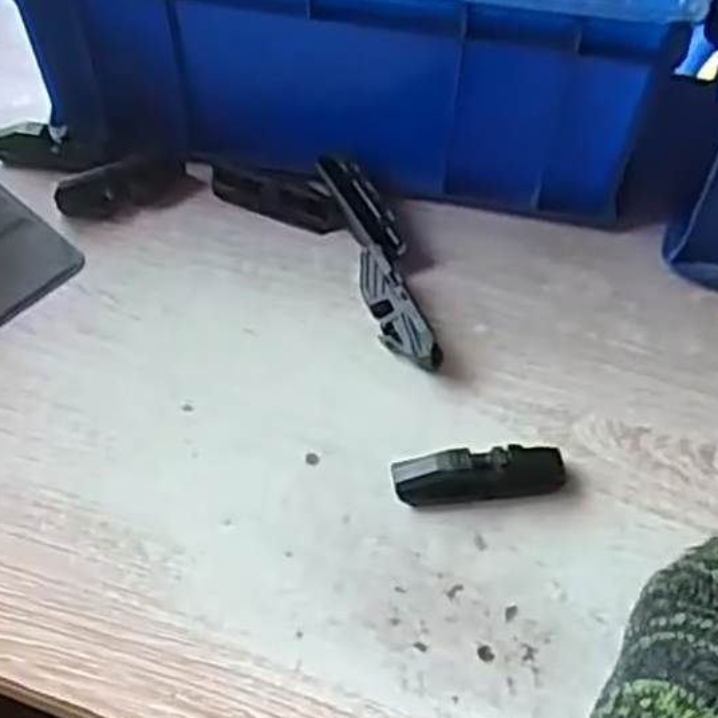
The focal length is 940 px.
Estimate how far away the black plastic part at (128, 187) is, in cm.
52.3
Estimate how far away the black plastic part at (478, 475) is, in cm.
40.9
